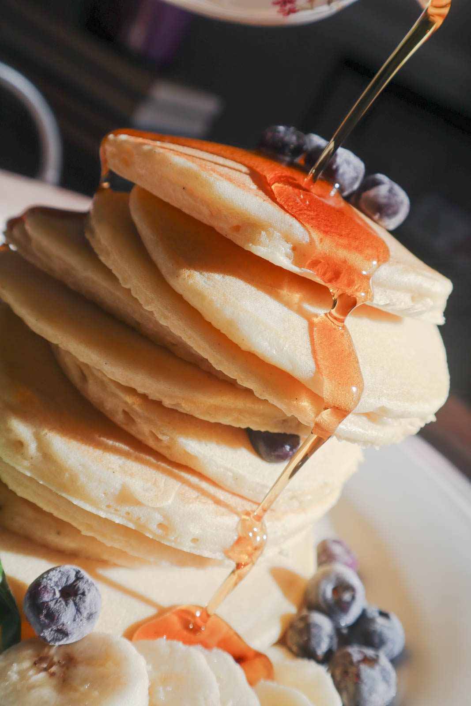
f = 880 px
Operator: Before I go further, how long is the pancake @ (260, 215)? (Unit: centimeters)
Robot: 7.8 cm
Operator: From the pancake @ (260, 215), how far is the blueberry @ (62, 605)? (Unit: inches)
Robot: 3.5 in
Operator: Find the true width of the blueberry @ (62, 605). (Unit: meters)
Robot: 0.016 m
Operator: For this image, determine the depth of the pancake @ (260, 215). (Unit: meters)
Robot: 0.174 m
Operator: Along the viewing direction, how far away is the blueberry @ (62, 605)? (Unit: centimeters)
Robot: 17.9 cm
